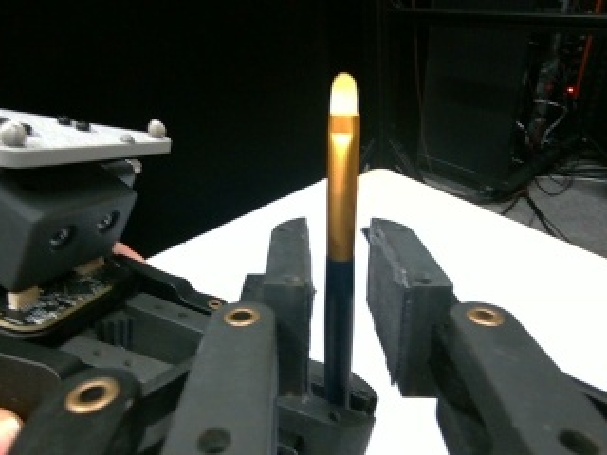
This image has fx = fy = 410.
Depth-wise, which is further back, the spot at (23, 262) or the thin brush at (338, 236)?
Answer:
the spot at (23, 262)
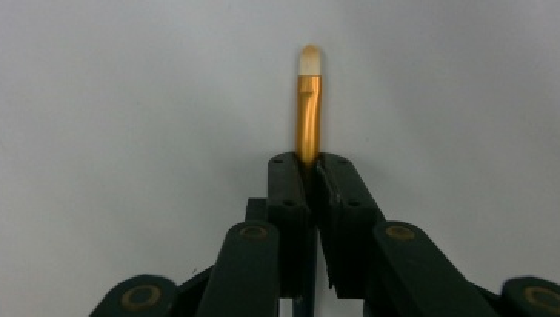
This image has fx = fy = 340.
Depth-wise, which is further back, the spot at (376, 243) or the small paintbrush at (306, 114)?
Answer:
the small paintbrush at (306, 114)
